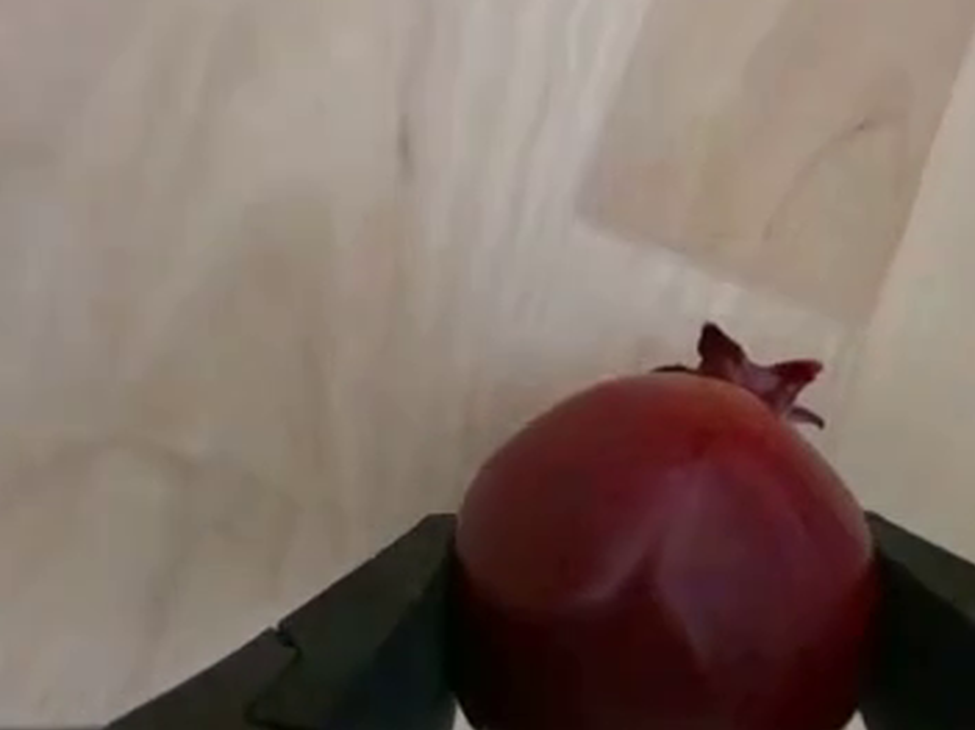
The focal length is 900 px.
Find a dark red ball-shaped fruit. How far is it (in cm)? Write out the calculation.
Location: (668, 584)
Edges: (455, 649), (869, 528)
Apparent span = √((869 - 455)² + (649 - 528)²) = 431 px
Real span ≈ 4.3 cm
Depth = focal length × real span / apparent span = 900 × 4.3 / 431 = 9.0 cm
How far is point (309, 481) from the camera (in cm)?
11.9
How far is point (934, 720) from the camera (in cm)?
8.0
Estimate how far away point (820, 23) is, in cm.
12.9
